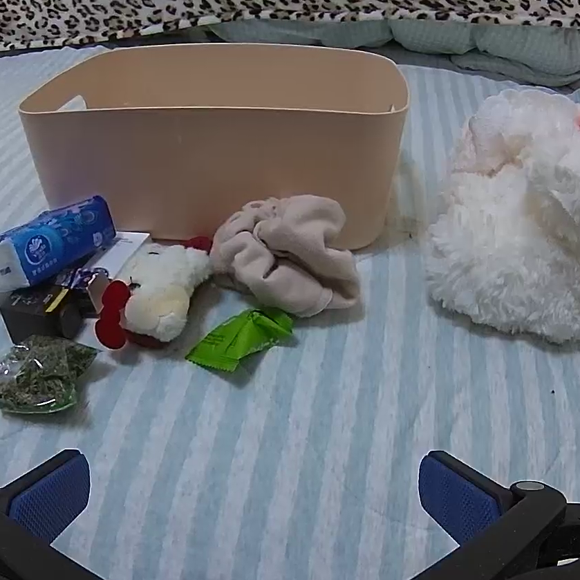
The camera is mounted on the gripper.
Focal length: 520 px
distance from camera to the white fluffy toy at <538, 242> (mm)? 288
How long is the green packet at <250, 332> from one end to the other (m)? 0.061
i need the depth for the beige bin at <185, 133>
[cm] 31.5
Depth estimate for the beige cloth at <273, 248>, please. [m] 0.309
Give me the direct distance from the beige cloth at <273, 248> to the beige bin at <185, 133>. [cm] 9.7
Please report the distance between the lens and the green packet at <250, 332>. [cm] 29.9
